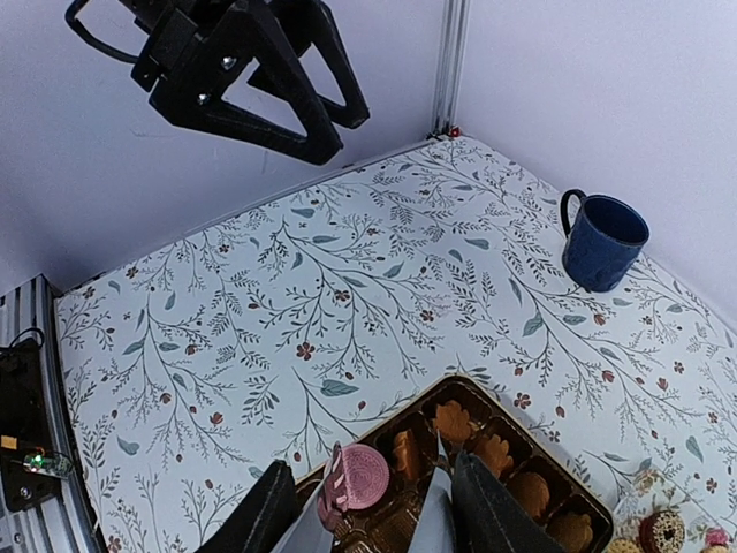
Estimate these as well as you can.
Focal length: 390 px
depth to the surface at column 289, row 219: 0.494 metres
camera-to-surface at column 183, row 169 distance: 0.482 metres
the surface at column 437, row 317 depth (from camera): 0.392 metres
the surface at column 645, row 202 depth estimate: 0.455 metres
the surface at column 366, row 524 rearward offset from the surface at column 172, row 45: 0.088 metres
